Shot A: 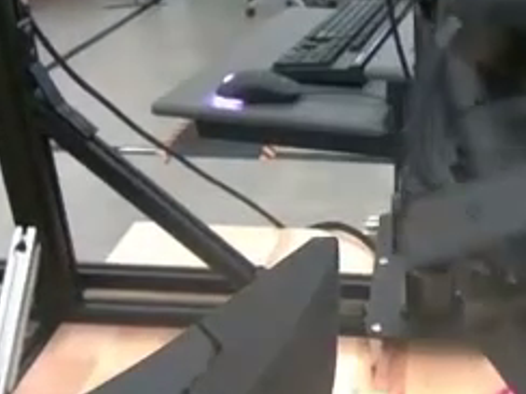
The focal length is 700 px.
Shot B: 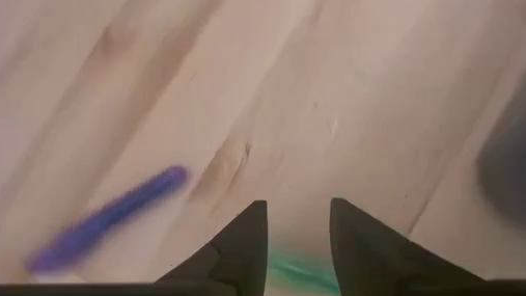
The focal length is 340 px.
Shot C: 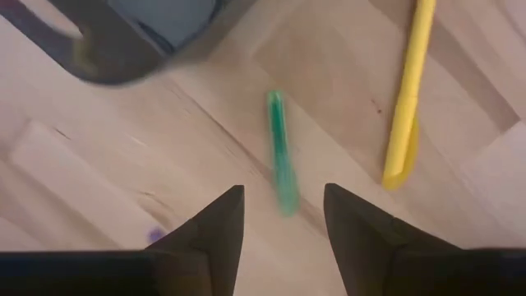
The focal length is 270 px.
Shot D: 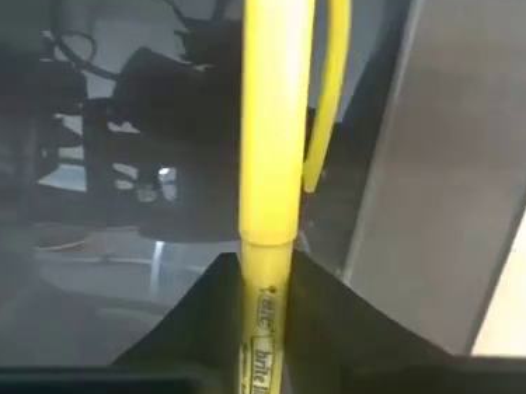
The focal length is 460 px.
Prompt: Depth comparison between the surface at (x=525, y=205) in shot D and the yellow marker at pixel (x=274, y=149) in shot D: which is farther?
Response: the surface at (x=525, y=205) in shot D

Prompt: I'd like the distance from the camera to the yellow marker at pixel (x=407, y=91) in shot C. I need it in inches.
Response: 6.6 inches

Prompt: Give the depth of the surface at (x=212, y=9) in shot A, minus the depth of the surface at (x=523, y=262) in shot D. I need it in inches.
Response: 186.4 inches

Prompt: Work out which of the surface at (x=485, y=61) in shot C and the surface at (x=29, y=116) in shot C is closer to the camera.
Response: the surface at (x=485, y=61) in shot C

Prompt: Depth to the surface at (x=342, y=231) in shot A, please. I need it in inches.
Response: 32.8 inches

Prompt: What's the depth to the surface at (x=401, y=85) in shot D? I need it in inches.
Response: 5.0 inches

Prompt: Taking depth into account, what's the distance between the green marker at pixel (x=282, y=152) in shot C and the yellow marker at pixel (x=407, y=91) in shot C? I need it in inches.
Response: 3.5 inches

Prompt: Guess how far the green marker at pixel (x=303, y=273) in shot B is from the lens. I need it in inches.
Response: 5.8 inches

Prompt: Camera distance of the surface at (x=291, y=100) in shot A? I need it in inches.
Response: 41.5 inches

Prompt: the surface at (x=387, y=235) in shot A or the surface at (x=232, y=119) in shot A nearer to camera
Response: the surface at (x=387, y=235) in shot A

